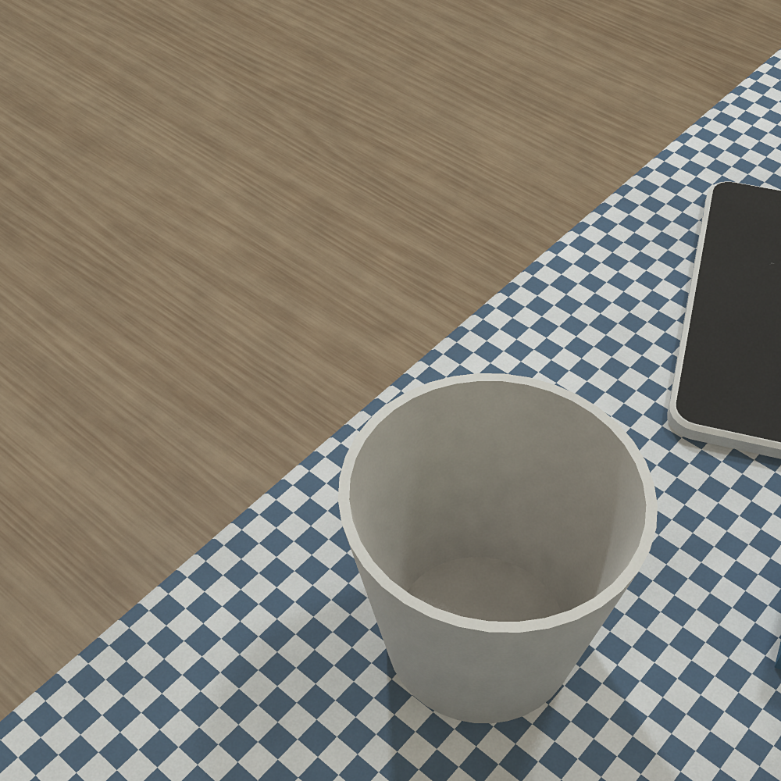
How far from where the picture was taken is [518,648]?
29.8 centimetres

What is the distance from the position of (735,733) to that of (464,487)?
110mm

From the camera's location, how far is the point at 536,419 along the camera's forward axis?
1.140 feet

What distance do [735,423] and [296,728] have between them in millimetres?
190

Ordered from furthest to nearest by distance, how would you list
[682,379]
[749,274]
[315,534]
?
[749,274] > [682,379] > [315,534]

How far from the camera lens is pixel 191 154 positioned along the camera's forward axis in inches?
75.21

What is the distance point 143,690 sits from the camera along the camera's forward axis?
36.2 centimetres

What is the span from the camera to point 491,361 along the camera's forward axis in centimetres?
45.3

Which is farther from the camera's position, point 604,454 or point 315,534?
point 315,534

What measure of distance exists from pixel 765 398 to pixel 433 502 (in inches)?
5.60

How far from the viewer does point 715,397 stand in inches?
16.92

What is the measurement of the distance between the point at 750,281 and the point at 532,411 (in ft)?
0.553

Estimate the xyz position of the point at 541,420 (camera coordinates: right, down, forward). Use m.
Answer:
(0.045, 0.009, 0.347)

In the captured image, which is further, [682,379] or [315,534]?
[682,379]

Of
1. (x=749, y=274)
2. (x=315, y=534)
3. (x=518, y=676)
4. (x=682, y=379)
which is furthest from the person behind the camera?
(x=749, y=274)

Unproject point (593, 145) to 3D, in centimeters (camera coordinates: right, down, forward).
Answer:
(33.3, -40.3, 192.7)

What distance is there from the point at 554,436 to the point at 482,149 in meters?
1.627

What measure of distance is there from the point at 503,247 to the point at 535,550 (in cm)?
141.6

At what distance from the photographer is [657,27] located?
7.082ft

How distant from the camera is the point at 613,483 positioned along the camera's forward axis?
0.335 m

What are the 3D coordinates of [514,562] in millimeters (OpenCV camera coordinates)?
(41, 57, 387)

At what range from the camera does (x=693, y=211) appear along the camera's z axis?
0.511 meters
